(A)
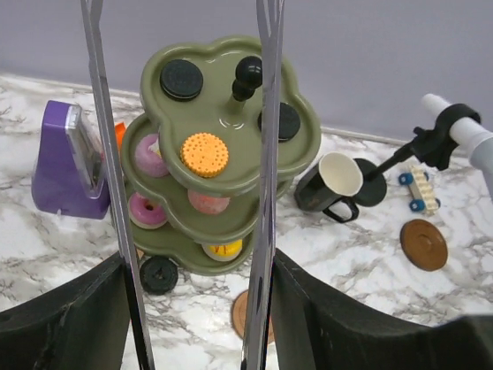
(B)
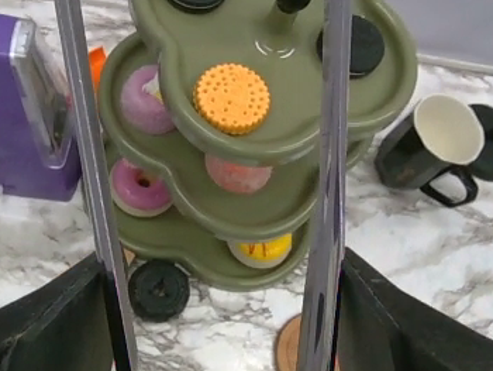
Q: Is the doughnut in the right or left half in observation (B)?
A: left
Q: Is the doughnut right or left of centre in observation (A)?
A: left
